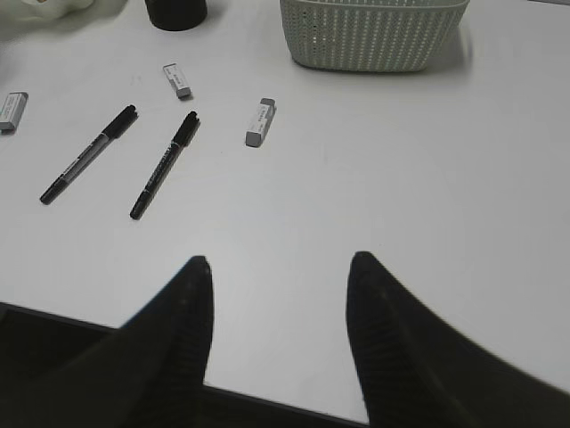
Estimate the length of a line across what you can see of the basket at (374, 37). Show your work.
Actual size ≈ 18.0 cm
Edges: (284, 36), (448, 36)
Size in pixels = 448 − 284 = 164 px
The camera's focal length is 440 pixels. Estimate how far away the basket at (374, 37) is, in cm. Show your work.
Depth = focal length × actual size ÷ size in pixels = 440 × 18.0 ÷ 164 = 48.3 cm
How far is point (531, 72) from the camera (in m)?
0.523
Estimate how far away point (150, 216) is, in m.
0.404
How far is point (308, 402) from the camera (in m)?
0.313
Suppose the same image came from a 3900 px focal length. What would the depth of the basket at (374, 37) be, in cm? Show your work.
Depth = focal length × actual size ÷ size in pixels = 3900 × 18.0 ÷ 164 = 428.0 cm
